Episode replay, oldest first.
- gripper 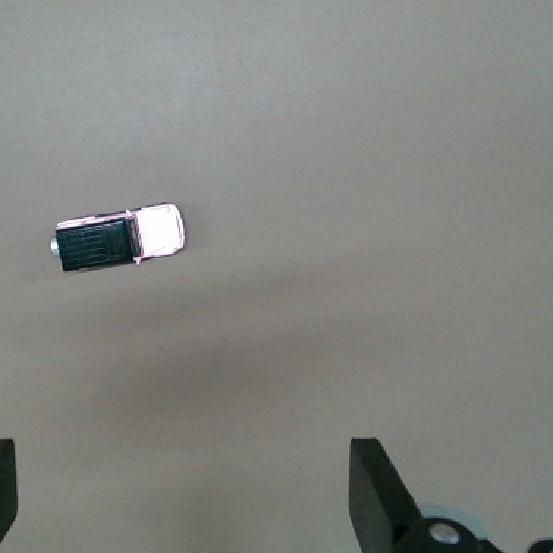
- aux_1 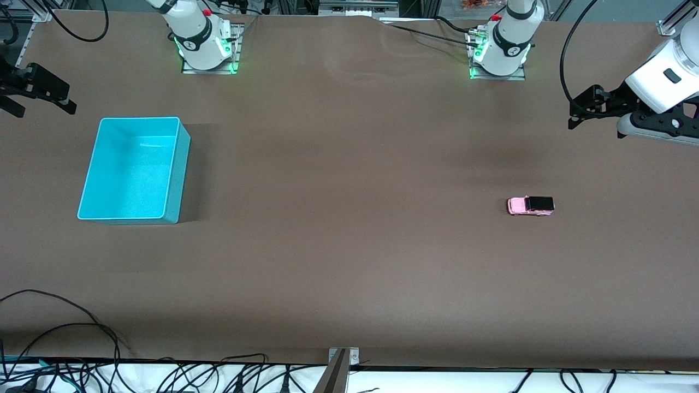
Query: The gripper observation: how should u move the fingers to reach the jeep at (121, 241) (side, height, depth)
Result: The jeep at (121, 241) is 87 mm to the left, 21 mm up and 393 mm forward.
